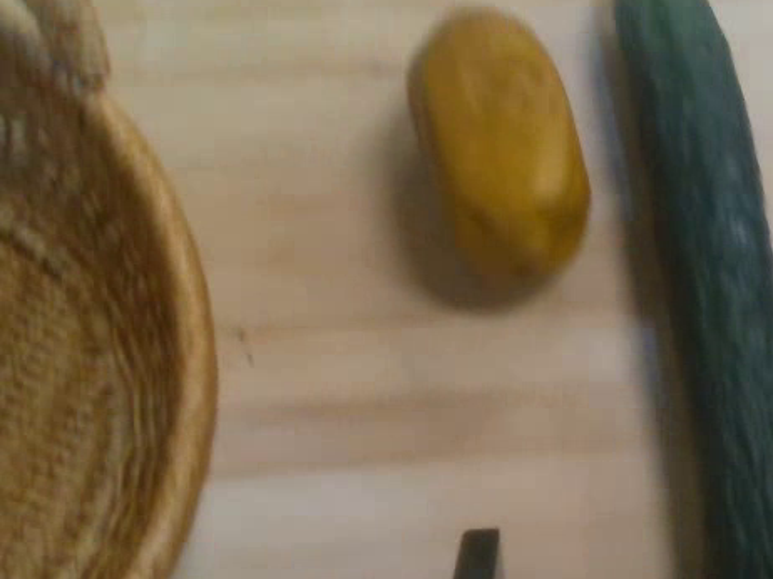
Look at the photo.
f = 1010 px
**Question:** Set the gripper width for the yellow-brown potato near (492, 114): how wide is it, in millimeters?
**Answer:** 49

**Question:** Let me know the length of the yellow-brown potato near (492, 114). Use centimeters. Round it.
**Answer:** 9

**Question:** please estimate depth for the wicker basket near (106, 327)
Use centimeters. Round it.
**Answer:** 35

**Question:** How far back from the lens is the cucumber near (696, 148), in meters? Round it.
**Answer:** 0.35

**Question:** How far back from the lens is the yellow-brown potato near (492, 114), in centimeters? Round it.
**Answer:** 33

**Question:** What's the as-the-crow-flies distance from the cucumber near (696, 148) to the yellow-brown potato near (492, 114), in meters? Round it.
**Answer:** 0.07

